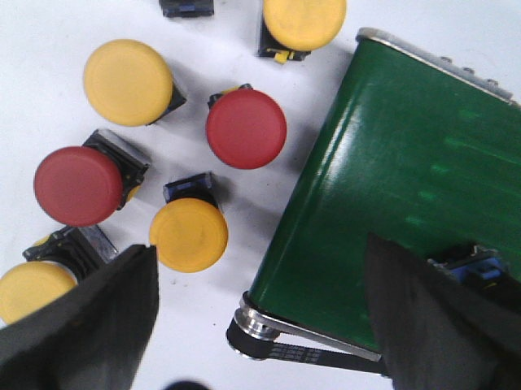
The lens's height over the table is 26 cm.
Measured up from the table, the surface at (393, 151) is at 7 cm.
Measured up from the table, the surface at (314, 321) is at 7 cm.
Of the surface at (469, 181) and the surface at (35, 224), the surface at (469, 181) is higher.
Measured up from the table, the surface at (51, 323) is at 19 cm.
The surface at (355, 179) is 7 cm above the table.
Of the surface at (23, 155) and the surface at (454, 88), the surface at (454, 88) is higher.
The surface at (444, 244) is 7 cm above the table.
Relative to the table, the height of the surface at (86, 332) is 19 cm.
